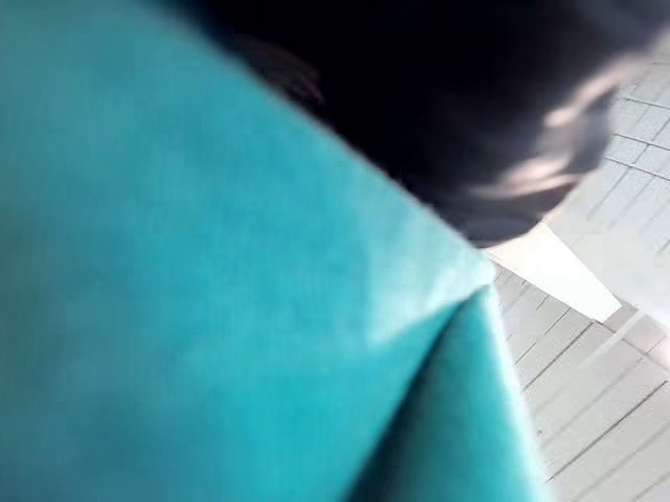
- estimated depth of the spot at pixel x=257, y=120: 4.6 cm
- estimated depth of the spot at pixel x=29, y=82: 4.0 cm
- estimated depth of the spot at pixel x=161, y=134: 4.4 cm
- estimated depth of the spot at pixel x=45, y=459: 4.0 cm
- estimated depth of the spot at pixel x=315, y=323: 4.8 cm
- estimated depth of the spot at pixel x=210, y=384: 4.4 cm
